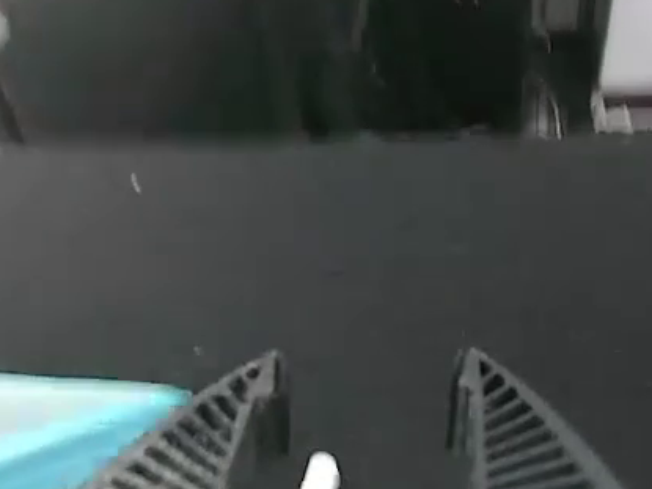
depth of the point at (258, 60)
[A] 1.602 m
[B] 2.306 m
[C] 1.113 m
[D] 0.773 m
D
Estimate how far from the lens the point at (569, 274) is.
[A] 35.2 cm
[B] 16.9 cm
A
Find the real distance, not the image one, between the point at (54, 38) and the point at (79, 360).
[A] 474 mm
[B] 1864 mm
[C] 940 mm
A
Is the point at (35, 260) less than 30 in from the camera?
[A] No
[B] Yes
B
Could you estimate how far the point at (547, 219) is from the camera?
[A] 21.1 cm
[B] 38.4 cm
B
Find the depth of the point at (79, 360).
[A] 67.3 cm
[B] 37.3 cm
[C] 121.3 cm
B
